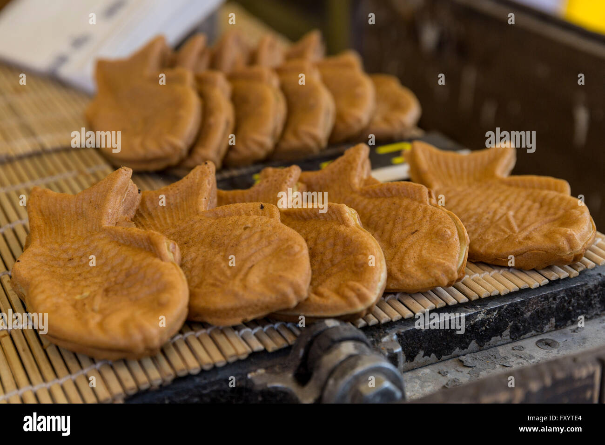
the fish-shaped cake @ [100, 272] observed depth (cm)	61.2
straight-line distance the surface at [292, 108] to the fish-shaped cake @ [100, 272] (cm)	32.7
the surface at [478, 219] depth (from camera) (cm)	69.5
